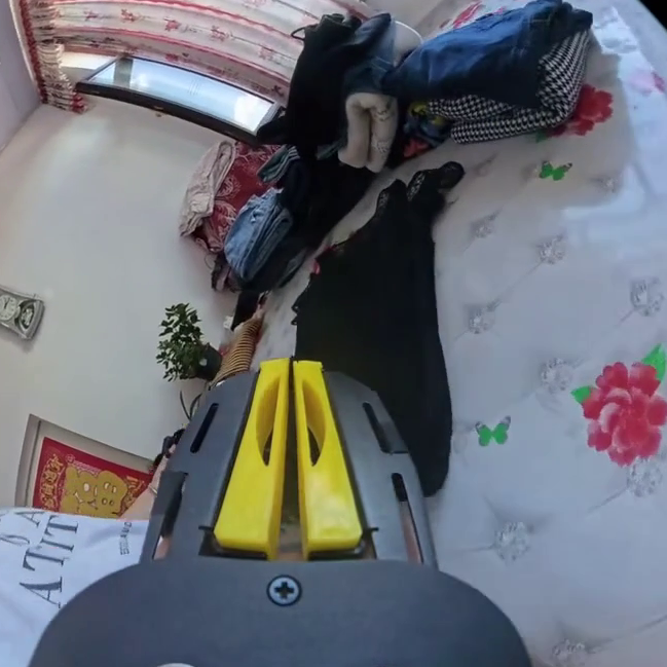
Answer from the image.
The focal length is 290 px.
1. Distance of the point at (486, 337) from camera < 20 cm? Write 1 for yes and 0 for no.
0
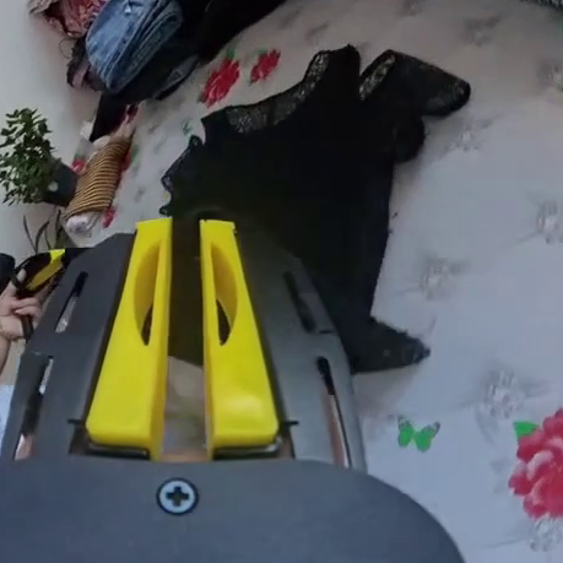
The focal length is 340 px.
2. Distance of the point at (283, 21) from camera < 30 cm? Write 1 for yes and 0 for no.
0
